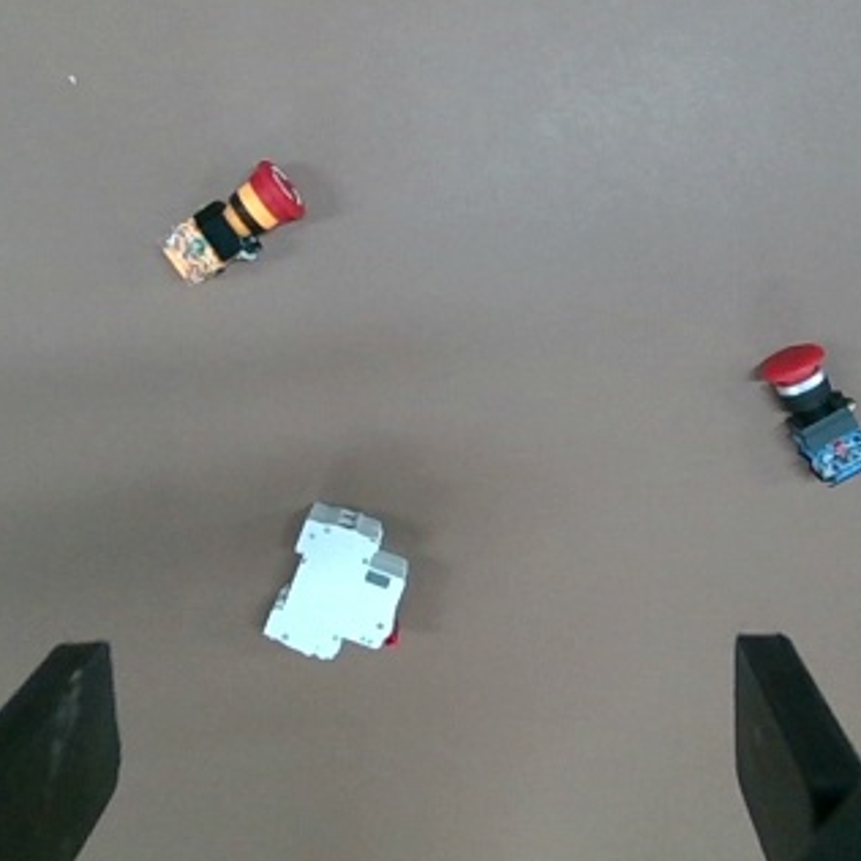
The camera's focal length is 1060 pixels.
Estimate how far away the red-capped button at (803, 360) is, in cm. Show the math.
Physical size: about 3.7 cm
Opposite edges: (766, 379), (825, 350)
Size in pixels = sqrt((825 - 766)^2 + (379 - 350)^2) = 66 px
Depth = focal length * physical size / size in pixels = 1060 * 3.7 / 66 = 59.4 cm
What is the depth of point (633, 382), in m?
0.633
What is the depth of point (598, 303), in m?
0.628
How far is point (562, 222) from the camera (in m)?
0.624
